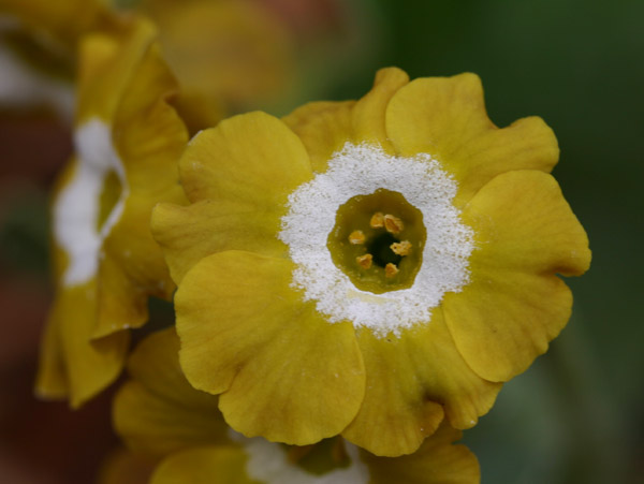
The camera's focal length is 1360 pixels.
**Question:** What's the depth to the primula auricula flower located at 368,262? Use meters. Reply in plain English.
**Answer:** The depth of the primula auricula flower located at 368,262 is 0.081 meters.

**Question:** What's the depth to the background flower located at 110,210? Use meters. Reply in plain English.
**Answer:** The depth of the background flower located at 110,210 is 0.095 meters.

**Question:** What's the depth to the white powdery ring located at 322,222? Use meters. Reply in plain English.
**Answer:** The depth of the white powdery ring located at 322,222 is 0.080 meters.

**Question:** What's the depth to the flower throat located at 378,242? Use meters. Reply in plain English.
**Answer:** The depth of the flower throat located at 378,242 is 0.083 meters.

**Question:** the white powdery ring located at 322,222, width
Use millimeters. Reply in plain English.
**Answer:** The real-world width of the white powdery ring located at 322,222 is close to 11 millimeters.

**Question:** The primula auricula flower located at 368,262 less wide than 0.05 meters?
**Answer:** Yes

